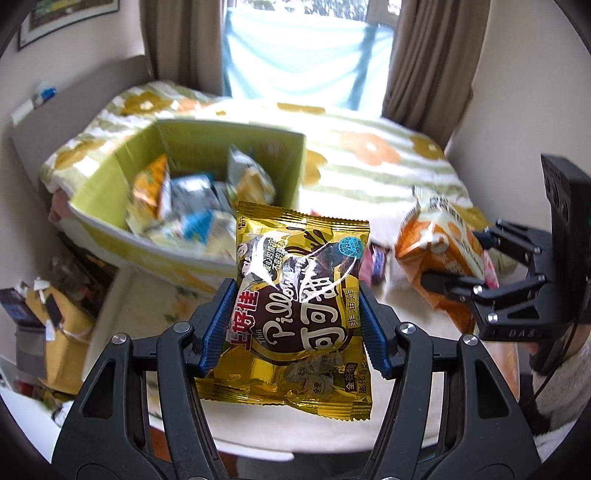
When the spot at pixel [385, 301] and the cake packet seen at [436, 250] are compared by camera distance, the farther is the spot at pixel [385, 301].
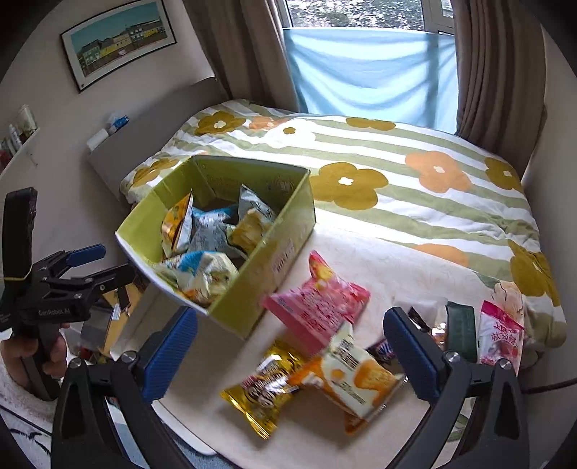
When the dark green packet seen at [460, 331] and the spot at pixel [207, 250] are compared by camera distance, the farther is the spot at pixel [207, 250].
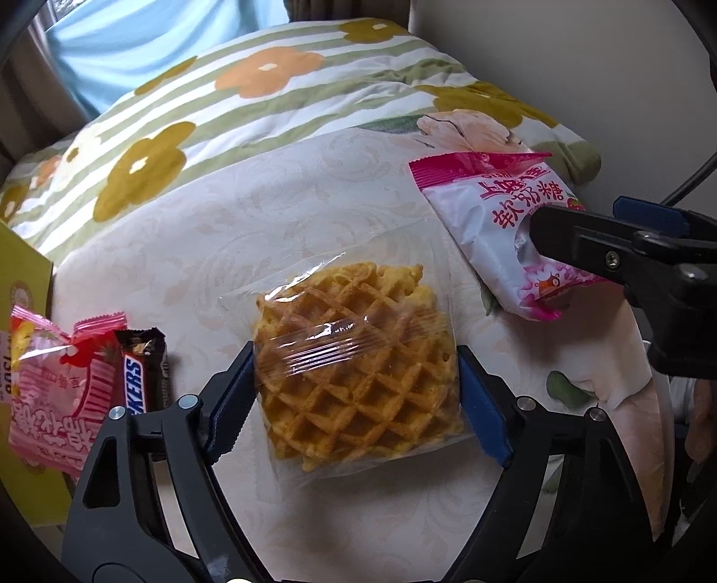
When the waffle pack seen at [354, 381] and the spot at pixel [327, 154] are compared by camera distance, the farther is the spot at pixel [327, 154].
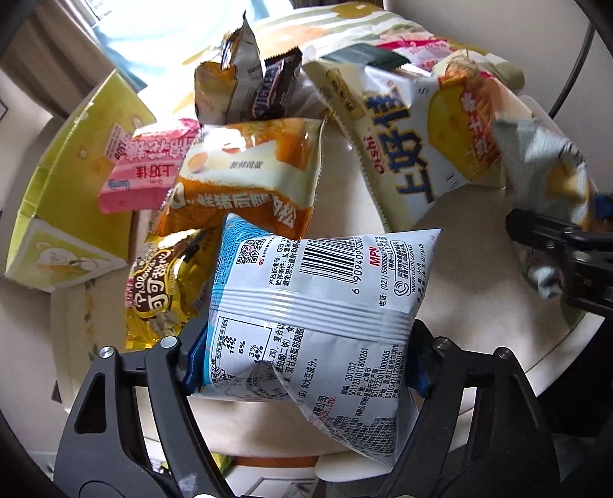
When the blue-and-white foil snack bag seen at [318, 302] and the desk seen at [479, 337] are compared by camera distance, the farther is the desk.
